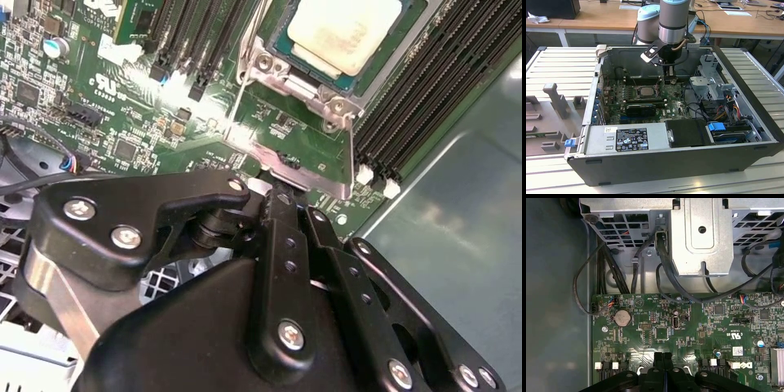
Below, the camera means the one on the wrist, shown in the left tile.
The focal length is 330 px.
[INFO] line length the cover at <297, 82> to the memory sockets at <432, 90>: 0.074 m
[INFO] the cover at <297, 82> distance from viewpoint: 0.169 m
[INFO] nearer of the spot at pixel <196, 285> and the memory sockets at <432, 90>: The spot at pixel <196, 285>
